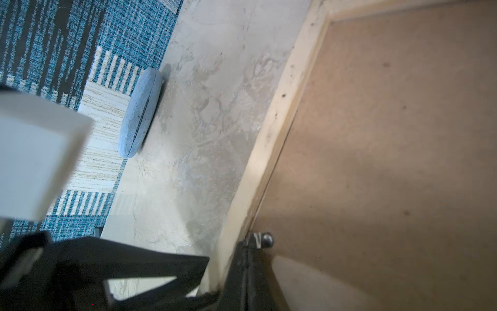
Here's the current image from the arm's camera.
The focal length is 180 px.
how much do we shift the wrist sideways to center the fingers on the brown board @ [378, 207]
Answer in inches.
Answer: 2.0 inches right
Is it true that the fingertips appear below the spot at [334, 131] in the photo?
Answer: yes
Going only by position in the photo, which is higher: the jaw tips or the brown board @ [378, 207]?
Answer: the brown board @ [378, 207]
